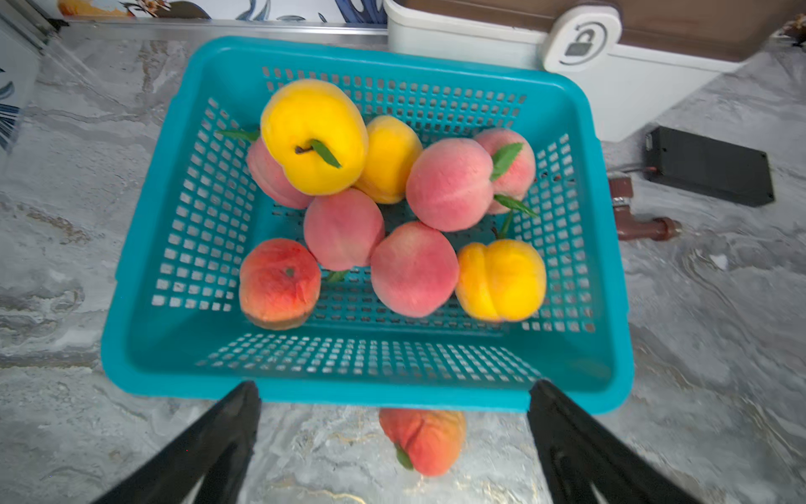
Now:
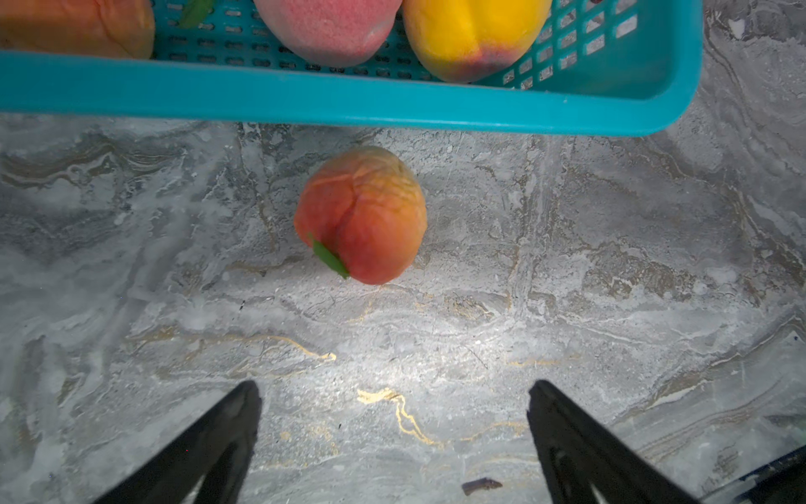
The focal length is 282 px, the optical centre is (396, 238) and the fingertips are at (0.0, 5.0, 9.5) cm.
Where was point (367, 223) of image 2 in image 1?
[427, 439]
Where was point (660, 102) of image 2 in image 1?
[608, 395]
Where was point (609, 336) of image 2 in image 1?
out of view
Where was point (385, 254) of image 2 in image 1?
[437, 458]
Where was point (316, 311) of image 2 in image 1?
[383, 479]
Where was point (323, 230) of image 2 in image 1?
[400, 437]
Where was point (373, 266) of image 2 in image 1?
[430, 465]
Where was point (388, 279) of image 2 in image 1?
[439, 474]
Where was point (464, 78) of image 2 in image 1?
[490, 325]
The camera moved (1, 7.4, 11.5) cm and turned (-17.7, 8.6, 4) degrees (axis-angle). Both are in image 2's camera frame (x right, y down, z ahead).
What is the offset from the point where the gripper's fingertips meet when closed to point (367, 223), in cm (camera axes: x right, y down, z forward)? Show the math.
In image 1: (427, 439)
Lens distortion: small, but non-square pixels can throw off triangulation
Depth by eye ≈ 12.6 cm
Right of the camera = (x − centre x) × depth / focal length = (367 − 396) × 12.6 / 282 = -1.3 cm
Down from the camera = (y − centre y) × depth / focal length = (223 − 238) × 12.6 / 282 = -0.7 cm
From the fingertips = (right, down, depth) − fingertips = (-1.3, -0.7, 12.6) − (0.0, 5.0, 9.5) = (-1.3, -5.7, 3.1) cm
Between the fingers? no
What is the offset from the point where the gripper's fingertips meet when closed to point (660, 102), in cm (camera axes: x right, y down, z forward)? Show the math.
In image 1: (608, 395)
Lens distortion: small, but non-square pixels can throw off triangulation
Depth by eye ≈ 11.1 cm
Right of the camera ≈ 10.4 cm
Down from the camera ≈ -5.0 cm
From the fingertips = (right, down, depth) − fingertips = (10.4, -5.0, 11.1) − (0.0, 5.0, 9.5) = (10.4, -10.0, 1.6) cm
Between the fingers? no
